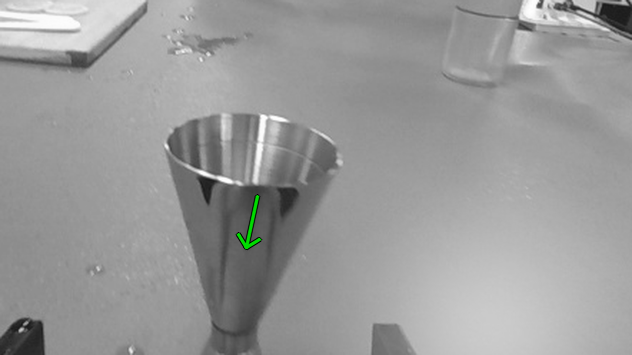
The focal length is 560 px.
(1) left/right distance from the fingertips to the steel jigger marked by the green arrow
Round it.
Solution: right 1 cm
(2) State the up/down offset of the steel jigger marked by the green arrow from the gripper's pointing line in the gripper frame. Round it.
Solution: up 3 cm
